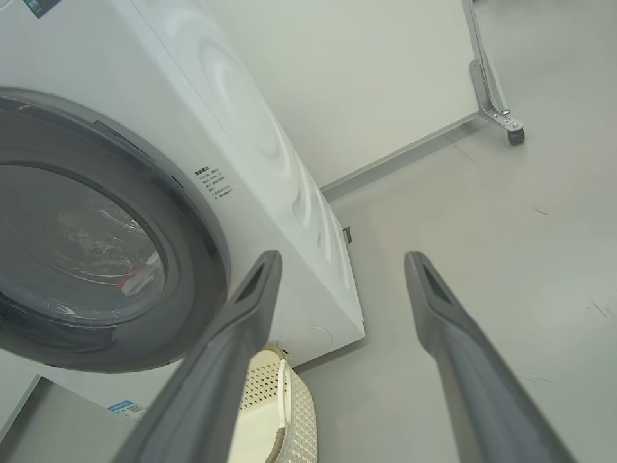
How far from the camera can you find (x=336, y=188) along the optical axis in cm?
118.8

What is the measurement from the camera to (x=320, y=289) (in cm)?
52.7

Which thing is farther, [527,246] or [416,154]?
[416,154]

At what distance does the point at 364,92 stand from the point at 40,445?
4.649 ft

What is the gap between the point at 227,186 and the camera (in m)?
0.412

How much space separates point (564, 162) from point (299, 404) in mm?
793

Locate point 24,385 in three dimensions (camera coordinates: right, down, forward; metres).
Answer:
(-0.993, 0.539, 1.128)

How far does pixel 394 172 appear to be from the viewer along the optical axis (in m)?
1.064

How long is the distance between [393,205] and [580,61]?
0.848 m

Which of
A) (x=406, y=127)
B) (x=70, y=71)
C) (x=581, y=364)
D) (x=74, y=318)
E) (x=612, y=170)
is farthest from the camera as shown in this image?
(x=406, y=127)

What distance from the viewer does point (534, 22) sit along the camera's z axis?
1406 millimetres

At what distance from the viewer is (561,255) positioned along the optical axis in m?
0.552

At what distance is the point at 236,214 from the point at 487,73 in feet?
2.883

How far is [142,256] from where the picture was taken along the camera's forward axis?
0.599 meters

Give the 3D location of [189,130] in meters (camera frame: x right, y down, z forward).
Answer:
(-0.136, -0.116, 0.370)

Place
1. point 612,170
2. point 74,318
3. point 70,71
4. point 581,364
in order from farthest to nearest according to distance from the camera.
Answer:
point 612,170
point 74,318
point 581,364
point 70,71

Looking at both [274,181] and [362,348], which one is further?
[362,348]

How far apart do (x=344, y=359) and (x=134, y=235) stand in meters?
0.449

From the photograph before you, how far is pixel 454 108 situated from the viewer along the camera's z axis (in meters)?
0.942

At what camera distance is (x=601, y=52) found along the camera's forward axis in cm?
96.2

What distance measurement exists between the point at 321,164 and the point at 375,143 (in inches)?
7.36

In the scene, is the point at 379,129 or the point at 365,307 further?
the point at 379,129

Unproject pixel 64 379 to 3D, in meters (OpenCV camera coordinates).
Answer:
(-0.456, 0.276, 0.608)
